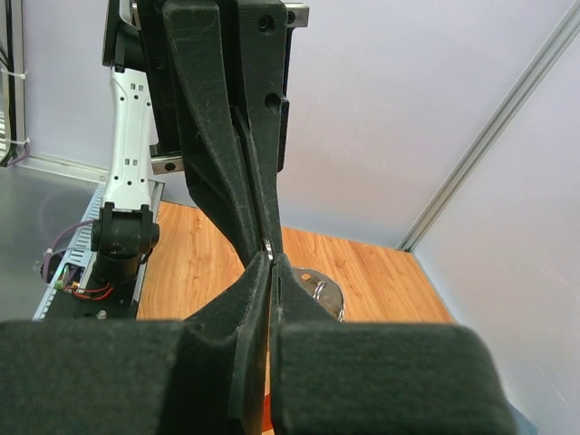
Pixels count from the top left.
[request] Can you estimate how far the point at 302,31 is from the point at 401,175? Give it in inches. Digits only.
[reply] 18
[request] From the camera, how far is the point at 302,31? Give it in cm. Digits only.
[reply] 69
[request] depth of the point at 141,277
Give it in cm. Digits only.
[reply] 60
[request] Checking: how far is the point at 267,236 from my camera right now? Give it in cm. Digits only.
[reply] 16
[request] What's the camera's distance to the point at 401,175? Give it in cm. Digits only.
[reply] 93
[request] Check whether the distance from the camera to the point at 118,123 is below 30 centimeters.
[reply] No
